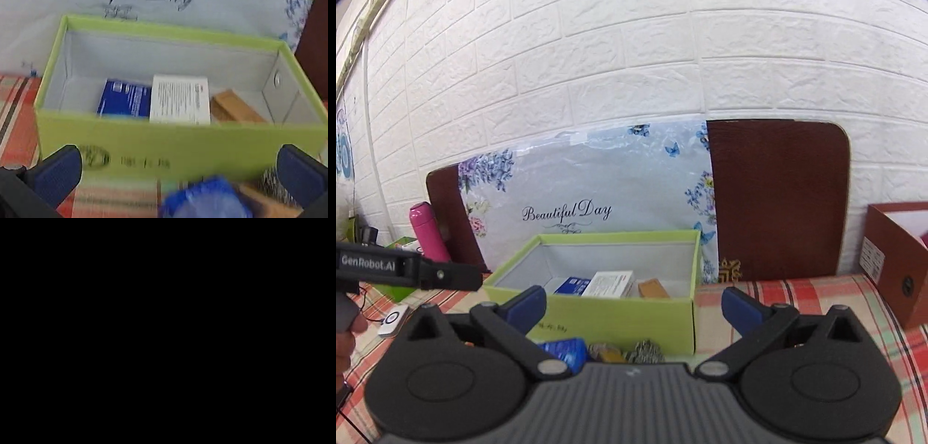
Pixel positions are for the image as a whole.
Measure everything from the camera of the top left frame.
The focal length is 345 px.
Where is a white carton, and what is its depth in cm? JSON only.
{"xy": [181, 99], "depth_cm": 39.4}
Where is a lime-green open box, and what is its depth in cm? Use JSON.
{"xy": [183, 145], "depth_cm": 29.9}
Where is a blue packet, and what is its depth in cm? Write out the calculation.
Pixel: (122, 99)
Opposite edges: (101, 96), (150, 102)
Size in the image = √((150 − 101)² + (102 − 96)²) = 49 px
Actual size ≈ 5.8 cm
Depth = focal length × actual size / size in the image = 345 × 5.8 / 49 = 40.8 cm
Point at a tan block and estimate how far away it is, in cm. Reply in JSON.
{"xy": [237, 107], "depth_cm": 40.9}
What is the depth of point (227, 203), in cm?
26.7
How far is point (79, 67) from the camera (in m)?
0.423
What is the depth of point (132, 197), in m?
0.312
